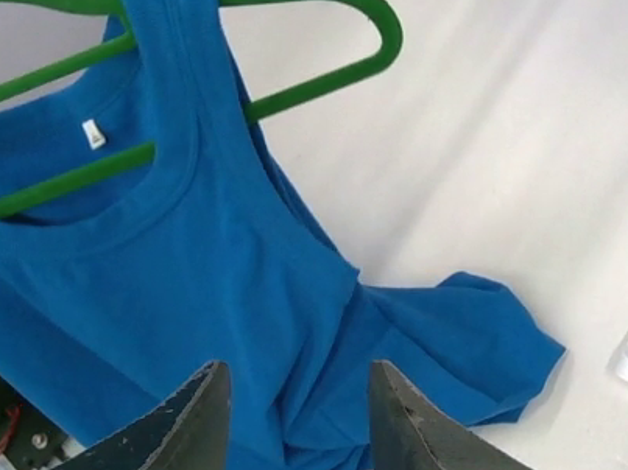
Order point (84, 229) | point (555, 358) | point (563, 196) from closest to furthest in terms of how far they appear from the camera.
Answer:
point (84, 229) → point (555, 358) → point (563, 196)

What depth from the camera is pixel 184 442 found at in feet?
0.296

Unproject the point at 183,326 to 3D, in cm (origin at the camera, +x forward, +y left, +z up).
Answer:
(38.8, 8.4, -5.9)

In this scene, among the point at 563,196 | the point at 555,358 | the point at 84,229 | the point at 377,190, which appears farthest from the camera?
the point at 377,190

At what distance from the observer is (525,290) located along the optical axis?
1.452ft

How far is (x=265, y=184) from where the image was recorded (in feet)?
1.194

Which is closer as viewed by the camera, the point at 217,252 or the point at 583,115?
the point at 217,252

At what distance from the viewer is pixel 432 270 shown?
478 mm

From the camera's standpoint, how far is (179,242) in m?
0.370

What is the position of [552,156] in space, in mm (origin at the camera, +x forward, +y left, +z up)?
(486, -188, 61)

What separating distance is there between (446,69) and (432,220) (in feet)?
0.516

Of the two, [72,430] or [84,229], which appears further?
[72,430]

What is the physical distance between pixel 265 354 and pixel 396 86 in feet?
1.021

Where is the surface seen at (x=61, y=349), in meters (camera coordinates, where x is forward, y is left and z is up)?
(0.388, 0.163, -0.074)

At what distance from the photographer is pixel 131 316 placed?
38.4 cm

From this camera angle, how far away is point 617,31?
52.0cm

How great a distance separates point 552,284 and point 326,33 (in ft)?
1.190

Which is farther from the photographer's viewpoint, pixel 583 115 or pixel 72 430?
pixel 583 115

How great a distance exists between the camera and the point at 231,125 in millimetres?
342

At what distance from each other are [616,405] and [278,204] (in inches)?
9.90

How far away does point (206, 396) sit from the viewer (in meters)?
0.114

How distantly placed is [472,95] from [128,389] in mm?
374

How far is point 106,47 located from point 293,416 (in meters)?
0.252
